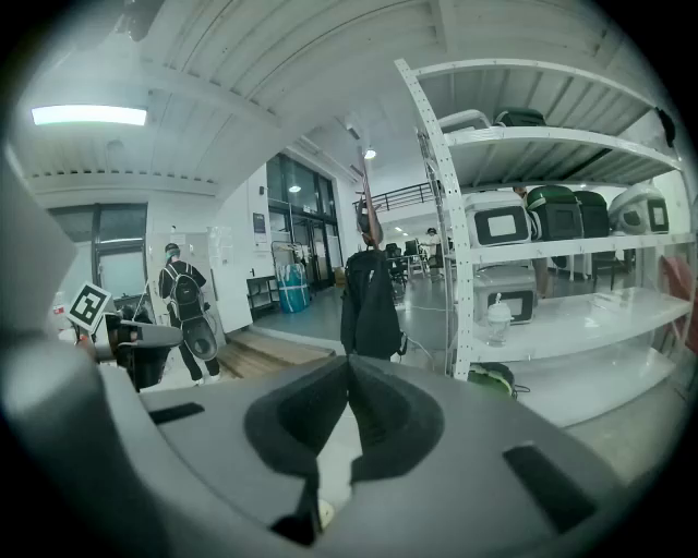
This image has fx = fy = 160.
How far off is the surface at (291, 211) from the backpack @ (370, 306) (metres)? 4.48 meters
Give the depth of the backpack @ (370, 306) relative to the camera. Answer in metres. 0.72 meters
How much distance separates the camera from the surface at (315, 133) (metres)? 3.85 meters
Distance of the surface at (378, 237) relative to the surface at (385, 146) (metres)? 5.84 meters
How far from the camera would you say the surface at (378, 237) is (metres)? 0.87 meters
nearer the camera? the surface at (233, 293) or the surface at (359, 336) the surface at (359, 336)
